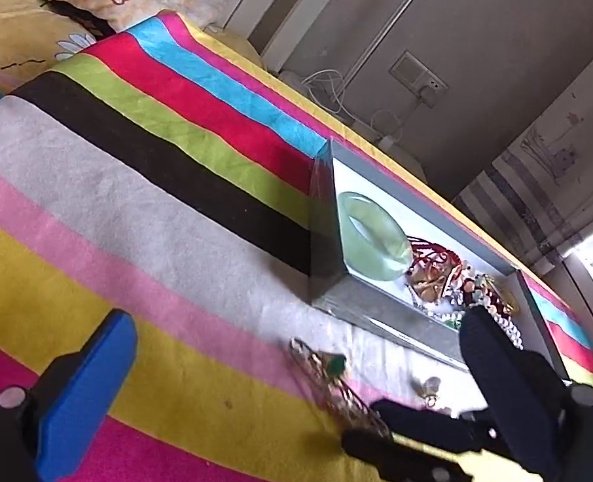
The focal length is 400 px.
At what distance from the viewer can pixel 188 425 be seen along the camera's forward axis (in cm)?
14.0

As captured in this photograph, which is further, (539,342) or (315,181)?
(539,342)

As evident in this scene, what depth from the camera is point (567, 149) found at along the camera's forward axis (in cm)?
80.8

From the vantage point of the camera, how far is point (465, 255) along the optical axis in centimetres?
41.5

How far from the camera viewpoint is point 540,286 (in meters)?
0.589

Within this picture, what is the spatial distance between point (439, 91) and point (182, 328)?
1.136 m

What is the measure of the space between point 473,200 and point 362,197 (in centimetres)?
75.4

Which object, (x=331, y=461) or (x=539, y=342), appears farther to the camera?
(x=539, y=342)

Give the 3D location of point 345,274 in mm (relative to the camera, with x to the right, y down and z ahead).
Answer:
(25, 17, 210)

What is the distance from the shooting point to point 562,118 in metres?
0.814

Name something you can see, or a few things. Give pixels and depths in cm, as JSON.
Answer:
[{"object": "striped blanket", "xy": [71, 241], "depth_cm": 15.9}]

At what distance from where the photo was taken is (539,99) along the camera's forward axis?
1042mm

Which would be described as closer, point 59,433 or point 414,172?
point 59,433

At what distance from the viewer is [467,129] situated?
3.738 feet

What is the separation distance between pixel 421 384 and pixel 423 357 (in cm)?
2.4

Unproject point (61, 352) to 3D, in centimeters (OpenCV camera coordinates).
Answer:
(-8.6, 4.3, 12.6)

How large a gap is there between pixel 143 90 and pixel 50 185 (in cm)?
13.6

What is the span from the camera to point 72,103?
21.5cm
